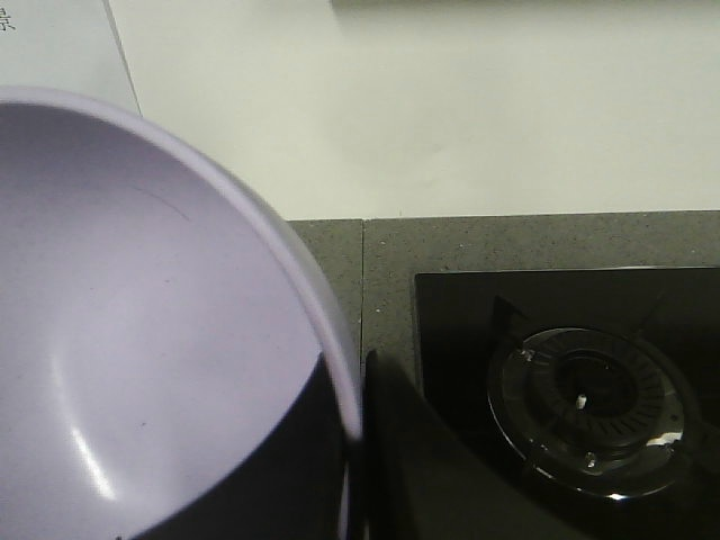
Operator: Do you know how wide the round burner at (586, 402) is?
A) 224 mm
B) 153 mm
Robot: B
